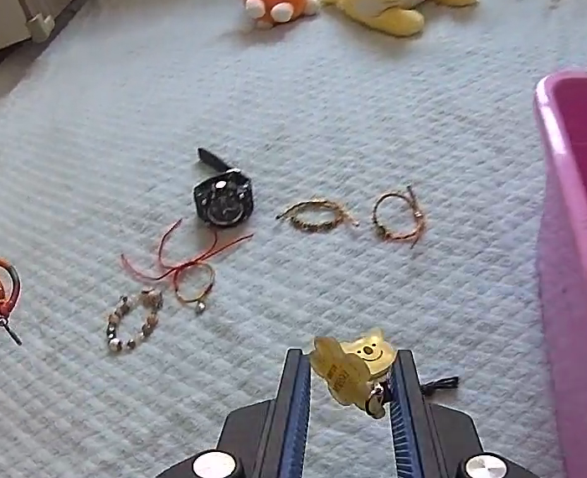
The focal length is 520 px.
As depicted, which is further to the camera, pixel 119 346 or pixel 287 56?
pixel 287 56

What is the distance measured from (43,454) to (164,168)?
38.4 centimetres

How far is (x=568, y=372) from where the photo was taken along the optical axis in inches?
12.85

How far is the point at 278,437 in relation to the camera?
0.092 metres

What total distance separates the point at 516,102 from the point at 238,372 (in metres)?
0.493

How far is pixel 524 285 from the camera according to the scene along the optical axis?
0.452 meters

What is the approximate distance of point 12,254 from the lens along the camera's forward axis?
614 mm

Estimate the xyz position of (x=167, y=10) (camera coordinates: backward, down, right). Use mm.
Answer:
(-1012, -489, -281)

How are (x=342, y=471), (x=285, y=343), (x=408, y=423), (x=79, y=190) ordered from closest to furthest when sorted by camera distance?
1. (x=408, y=423)
2. (x=342, y=471)
3. (x=285, y=343)
4. (x=79, y=190)

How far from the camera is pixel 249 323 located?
0.482 metres

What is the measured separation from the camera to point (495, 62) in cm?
69.5

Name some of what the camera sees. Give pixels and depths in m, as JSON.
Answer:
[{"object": "yellow bear charm", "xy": [351, 365], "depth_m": 0.119}]

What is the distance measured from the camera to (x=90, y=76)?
88.0 centimetres

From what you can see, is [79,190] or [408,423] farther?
[79,190]

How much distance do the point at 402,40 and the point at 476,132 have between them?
0.829ft

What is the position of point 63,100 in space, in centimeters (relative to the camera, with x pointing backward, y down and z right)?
(-84.7, -25.0, -42.2)

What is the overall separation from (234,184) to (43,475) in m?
0.366

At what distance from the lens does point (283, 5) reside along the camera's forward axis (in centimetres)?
82.2
